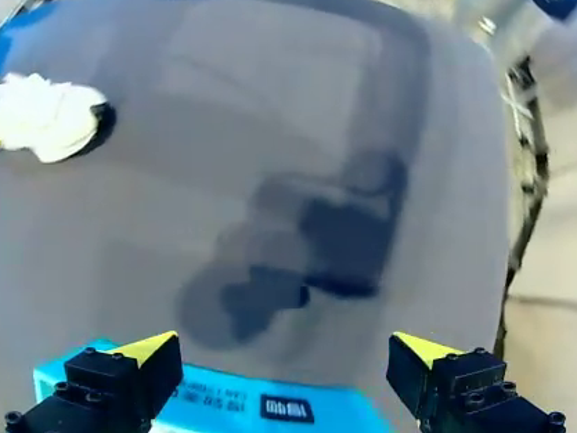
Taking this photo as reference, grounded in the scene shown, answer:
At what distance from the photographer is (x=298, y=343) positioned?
33.9 centimetres

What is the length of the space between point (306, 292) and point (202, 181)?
188 millimetres

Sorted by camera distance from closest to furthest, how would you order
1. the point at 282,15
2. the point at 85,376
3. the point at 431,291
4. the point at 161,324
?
the point at 85,376, the point at 161,324, the point at 431,291, the point at 282,15

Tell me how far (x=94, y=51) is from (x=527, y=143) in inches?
78.38

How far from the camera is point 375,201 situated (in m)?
0.37

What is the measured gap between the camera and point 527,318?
2.934 feet

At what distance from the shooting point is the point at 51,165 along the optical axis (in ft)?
1.11

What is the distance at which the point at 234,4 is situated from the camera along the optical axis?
39.8cm

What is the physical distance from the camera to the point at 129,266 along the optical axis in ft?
1.09

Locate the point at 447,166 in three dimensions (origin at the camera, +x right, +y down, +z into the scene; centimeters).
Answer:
(23.9, -7.6, 38.9)

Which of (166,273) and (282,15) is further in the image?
(282,15)

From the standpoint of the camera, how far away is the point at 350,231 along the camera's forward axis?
0.36 metres

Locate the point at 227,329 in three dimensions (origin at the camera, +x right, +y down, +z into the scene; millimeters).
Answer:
(-75, 138, 334)

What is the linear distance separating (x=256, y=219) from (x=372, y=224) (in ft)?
0.49

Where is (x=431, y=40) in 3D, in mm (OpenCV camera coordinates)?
(263, -328, 424)

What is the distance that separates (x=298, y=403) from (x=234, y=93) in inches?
15.73

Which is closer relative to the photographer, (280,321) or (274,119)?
(280,321)

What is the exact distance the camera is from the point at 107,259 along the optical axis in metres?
0.33

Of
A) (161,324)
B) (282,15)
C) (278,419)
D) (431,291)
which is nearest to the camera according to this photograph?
(278,419)

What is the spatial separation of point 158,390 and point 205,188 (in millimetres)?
295

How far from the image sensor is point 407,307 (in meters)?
0.36

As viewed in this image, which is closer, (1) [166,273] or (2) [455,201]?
(1) [166,273]

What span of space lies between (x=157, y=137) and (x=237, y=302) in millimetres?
241
